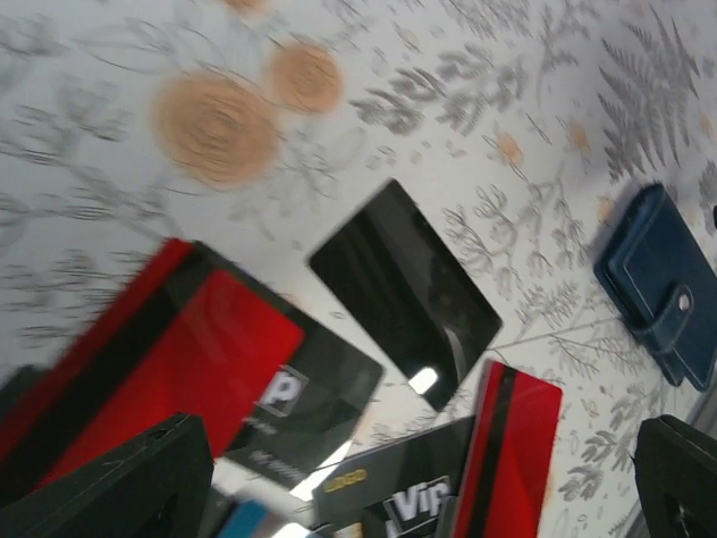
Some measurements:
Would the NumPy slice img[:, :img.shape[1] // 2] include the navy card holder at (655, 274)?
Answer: No.
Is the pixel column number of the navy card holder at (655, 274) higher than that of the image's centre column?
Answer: Yes.
